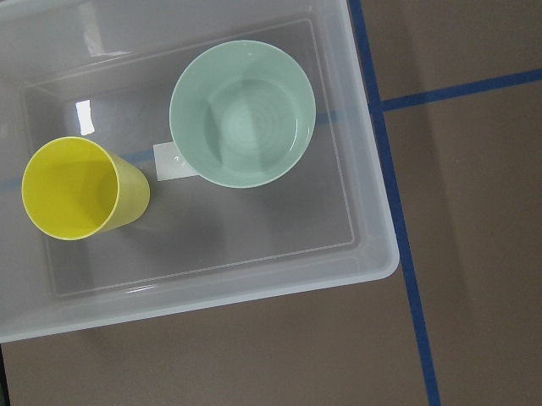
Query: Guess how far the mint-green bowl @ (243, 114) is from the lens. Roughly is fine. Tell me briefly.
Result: Close to 362 mm.
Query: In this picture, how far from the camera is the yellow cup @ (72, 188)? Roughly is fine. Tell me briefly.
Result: Somewhere near 336 mm.
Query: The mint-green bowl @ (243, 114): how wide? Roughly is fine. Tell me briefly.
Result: About 119 mm, judging by the image.
